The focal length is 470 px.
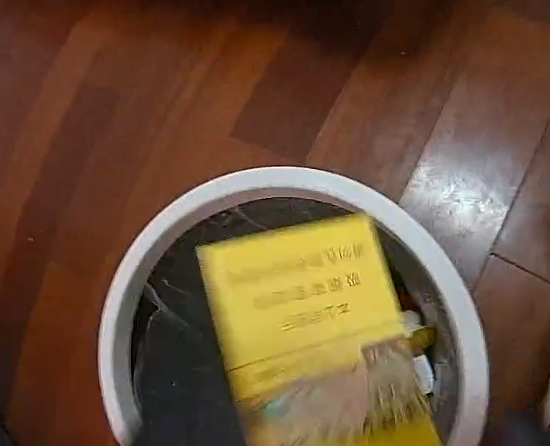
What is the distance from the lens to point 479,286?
468 mm

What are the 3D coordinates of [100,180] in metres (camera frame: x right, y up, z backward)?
(-0.278, 0.072, -0.712)

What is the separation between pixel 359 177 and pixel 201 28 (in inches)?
14.20

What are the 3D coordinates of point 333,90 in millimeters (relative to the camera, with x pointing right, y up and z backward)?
(70, 169, -578)

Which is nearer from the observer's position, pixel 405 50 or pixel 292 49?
pixel 405 50

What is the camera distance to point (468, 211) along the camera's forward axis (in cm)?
48.7

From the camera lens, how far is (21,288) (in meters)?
0.757

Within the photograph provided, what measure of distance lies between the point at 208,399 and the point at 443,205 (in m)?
0.322

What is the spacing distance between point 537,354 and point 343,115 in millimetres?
359

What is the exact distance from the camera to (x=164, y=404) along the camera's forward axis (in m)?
0.325

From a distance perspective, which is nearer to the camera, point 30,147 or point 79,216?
point 79,216

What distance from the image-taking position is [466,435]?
0.209 m

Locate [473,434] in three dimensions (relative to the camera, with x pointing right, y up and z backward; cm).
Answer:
(10.0, -10.8, -20.8)

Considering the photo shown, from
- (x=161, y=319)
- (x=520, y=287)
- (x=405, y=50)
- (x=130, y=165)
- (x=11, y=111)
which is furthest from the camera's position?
(x=11, y=111)

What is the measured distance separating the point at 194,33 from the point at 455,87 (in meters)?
0.403

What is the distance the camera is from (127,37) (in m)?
0.752

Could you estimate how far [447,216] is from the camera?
1.626 ft

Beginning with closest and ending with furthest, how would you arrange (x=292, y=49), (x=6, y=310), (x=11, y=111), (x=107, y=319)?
(x=107, y=319) < (x=292, y=49) < (x=6, y=310) < (x=11, y=111)

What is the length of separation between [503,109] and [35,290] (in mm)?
762

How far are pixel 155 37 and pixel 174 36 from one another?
0.135ft

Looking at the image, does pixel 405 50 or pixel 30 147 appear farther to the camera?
pixel 30 147

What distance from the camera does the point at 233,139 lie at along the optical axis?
623mm

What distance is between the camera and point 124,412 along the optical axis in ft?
0.965
